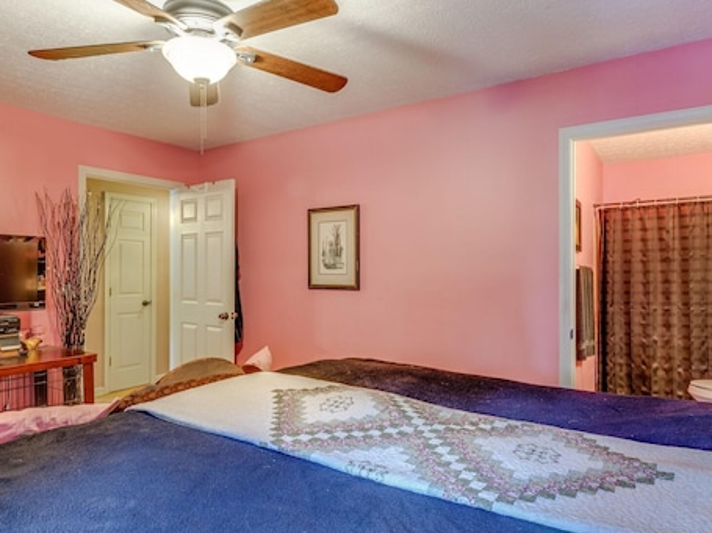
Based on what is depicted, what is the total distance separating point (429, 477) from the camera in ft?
3.64

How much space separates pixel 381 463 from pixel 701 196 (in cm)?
414

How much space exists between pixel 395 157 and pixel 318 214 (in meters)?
0.76

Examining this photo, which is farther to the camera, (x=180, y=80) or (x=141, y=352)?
(x=141, y=352)

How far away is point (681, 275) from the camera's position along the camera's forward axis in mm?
3984

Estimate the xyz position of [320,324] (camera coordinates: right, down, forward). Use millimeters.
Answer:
(-272, 441, 3770)

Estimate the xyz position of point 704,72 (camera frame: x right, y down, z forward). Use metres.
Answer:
(1.66, -0.92, 2.34)

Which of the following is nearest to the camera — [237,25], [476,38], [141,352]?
[237,25]

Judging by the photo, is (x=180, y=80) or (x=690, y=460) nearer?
(x=690, y=460)

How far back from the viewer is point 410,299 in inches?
130

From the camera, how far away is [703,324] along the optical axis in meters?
3.87

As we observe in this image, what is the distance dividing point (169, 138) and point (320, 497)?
371 cm

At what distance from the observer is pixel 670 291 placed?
4.00m

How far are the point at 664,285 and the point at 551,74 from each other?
2288 mm

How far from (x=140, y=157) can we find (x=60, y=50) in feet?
7.82

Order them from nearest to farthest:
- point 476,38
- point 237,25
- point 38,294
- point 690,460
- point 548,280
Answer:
point 690,460
point 237,25
point 476,38
point 548,280
point 38,294

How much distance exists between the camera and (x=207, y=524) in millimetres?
942

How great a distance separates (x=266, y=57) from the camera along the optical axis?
6.09ft

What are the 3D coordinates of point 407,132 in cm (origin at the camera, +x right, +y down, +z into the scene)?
(35, -90, 332)

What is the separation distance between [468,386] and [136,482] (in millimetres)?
1291

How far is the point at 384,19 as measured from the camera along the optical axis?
7.06 feet

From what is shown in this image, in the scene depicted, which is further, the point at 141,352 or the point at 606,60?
the point at 141,352

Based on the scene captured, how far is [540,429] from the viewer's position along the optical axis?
1.40 m
